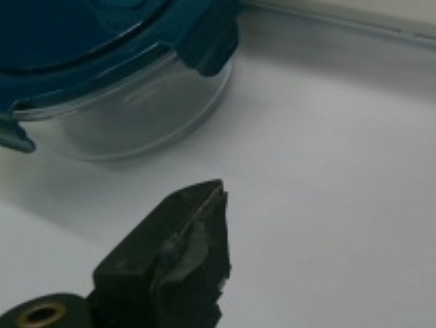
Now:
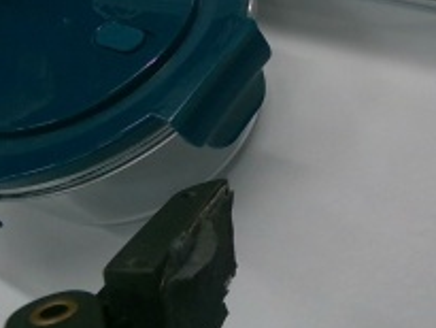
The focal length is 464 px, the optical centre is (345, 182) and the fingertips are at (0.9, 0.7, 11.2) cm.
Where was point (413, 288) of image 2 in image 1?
[414, 298]
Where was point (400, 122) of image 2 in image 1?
[401, 150]
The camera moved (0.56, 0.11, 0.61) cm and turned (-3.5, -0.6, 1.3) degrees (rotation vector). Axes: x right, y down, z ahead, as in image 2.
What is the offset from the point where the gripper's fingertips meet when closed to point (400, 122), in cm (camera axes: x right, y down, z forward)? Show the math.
Match in image 1: (401, 150)
Lens distortion: small
Corrected for the turn = (401, 150) rotated by (3.5, 0.6, -1.3) degrees = (405, 120)
Shift in x = 405 - 400 = 5 px, too small to triangulate
Depth by eye ≈ 21.9 cm
Right of the camera = (x - centre x) · depth / focal length = (400 - 345) · 21.9 / 464 = 2.6 cm
Down from the camera = (y - centre y) · depth / focal length = (122 - 182) · 21.9 / 464 = -2.8 cm
From the fingertips = (right, down, depth) - fingertips = (2.6, -2.8, 21.9) - (0.9, 0.7, 11.2) = (1.7, -3.5, 10.7) cm
Between the fingers? no
